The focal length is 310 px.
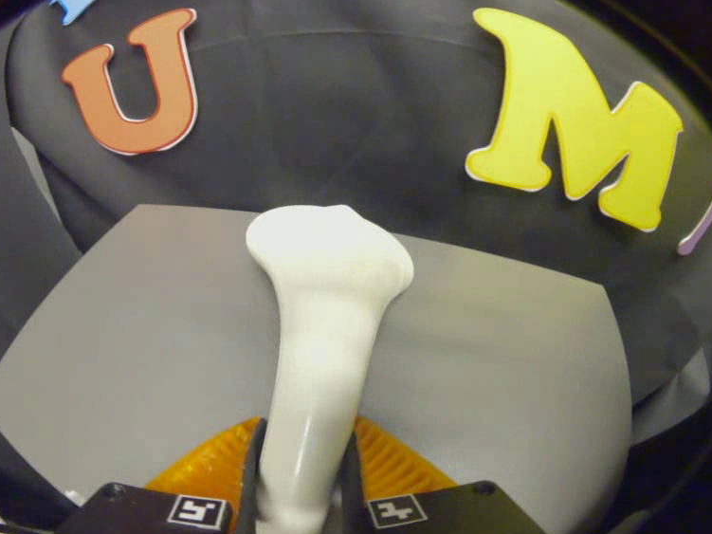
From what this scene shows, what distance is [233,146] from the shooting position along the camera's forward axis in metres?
0.362

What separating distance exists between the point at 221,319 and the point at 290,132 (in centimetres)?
29.9

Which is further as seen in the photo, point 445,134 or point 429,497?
point 445,134

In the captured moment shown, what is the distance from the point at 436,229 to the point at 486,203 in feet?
0.286

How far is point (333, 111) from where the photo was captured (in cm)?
32.1

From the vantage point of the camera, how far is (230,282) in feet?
0.582

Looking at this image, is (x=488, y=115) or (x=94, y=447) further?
(x=488, y=115)

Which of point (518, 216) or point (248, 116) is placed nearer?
point (248, 116)

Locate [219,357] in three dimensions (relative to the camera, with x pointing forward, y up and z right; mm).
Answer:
(137, -52, -68)

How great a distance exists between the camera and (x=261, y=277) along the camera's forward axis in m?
0.183

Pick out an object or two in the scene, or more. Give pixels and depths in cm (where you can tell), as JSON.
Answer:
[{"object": "white garment steamer", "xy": [320, 352]}, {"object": "black cloth wall", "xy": [306, 115], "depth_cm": 32.6}]

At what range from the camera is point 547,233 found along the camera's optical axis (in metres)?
0.383

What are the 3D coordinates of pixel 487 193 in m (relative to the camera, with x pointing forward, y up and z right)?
(0.368, 0.115, 0.177)

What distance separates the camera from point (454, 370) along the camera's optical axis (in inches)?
6.00

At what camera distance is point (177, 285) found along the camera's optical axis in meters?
0.170

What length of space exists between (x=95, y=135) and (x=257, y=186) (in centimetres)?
31.5

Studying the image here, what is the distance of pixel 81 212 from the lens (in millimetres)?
423

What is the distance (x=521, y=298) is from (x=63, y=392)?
0.311m
